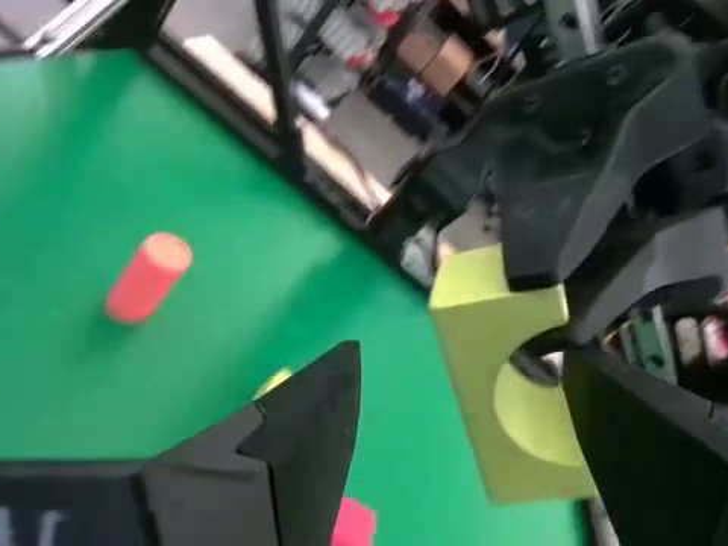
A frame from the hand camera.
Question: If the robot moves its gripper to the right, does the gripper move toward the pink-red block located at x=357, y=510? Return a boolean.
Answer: false

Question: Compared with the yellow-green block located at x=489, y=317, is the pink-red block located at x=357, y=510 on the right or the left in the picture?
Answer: left

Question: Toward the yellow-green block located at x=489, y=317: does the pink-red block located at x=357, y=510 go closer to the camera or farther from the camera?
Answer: closer

